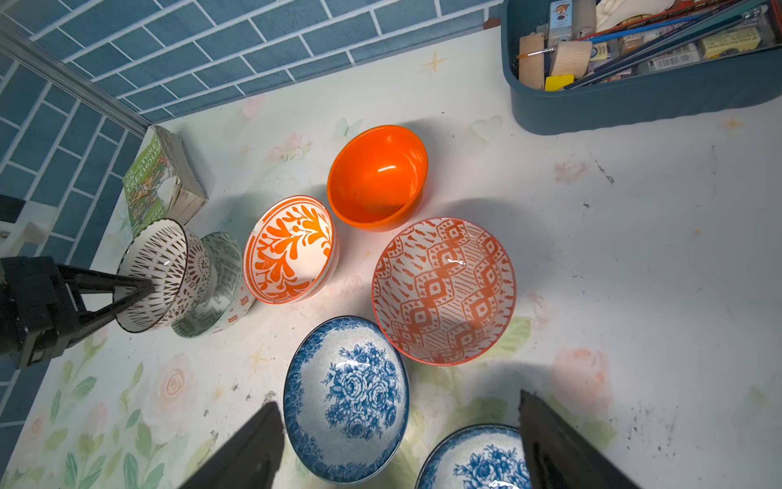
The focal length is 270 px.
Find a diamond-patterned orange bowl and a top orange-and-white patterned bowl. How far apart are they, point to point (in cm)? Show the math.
Diamond-patterned orange bowl: at (444, 280), depth ≈ 27.6 cm
Top orange-and-white patterned bowl: at (291, 250), depth ≈ 33.3 cm
Offset in the image plane ≈ 17.7 cm
Depth offset = 33.3 - 27.6 = 5.7 cm
Distance = √(offset in the image plane² + depth offset²) = √(17.7² + 5.7²) = 18.6 cm
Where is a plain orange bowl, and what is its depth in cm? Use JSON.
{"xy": [381, 165], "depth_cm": 32.4}
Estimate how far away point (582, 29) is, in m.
0.288
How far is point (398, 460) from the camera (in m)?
0.249
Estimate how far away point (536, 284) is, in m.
0.255
